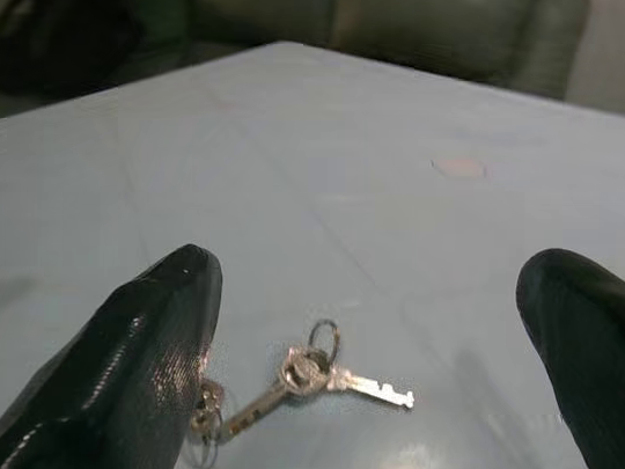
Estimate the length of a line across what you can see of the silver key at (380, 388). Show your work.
Actual size ≈ 3.5 cm
Edges: (329, 377), (413, 396)
Size in the image = √((413 − 329)² + (396 − 377)²) = 86 px
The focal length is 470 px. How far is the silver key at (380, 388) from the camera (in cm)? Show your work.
Depth = focal length × actual size ÷ size in the image = 470 × 3.5 ÷ 86 = 19.1 cm
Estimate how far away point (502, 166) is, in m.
0.431
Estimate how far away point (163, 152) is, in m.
0.372
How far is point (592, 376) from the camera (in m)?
0.076
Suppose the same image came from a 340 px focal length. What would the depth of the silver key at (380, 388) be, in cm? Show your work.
Depth = focal length × actual size ÷ size in the image = 340 × 3.5 ÷ 86 = 13.8 cm
